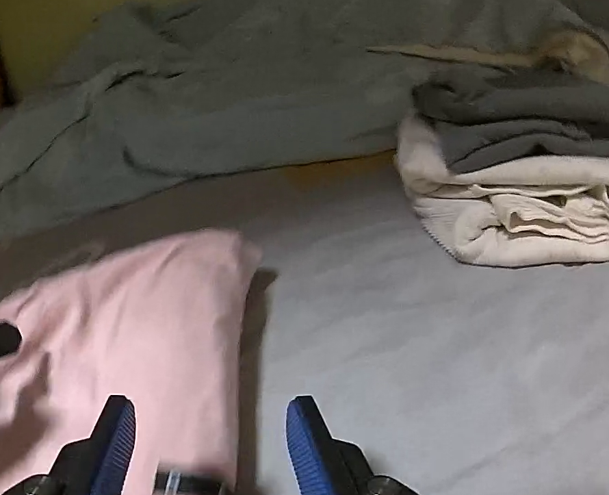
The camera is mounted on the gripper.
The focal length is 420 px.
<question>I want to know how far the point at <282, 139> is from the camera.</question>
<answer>44.6 centimetres</answer>
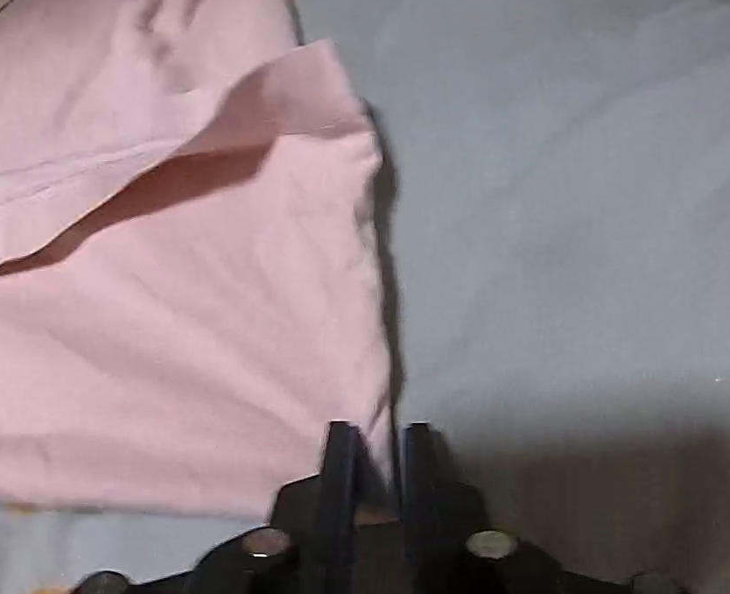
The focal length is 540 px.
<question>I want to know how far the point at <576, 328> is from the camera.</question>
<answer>13.1 centimetres</answer>
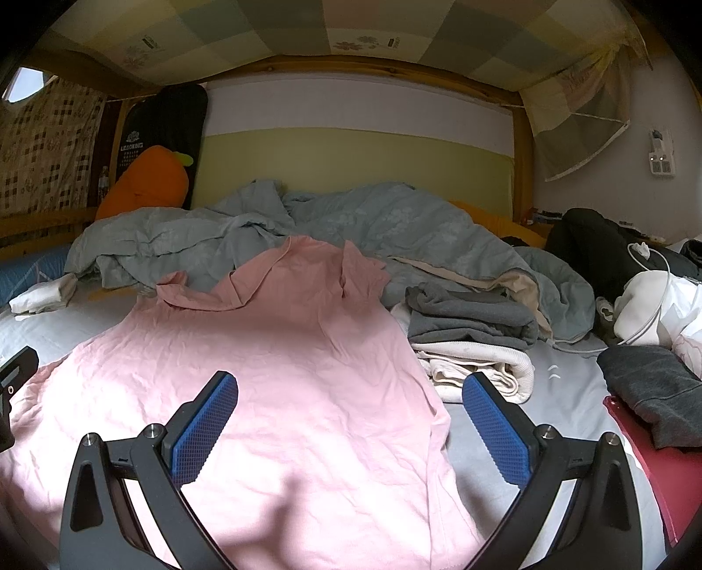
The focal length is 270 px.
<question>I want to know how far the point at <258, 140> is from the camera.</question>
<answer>93.0 centimetres</answer>
